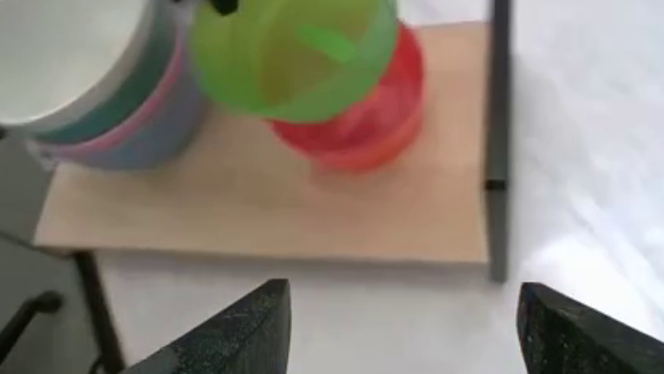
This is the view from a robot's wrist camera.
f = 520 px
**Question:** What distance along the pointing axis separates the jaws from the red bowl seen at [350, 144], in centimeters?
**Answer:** 24.5 cm

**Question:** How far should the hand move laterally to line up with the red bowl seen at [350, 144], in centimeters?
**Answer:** Left 1.7 cm

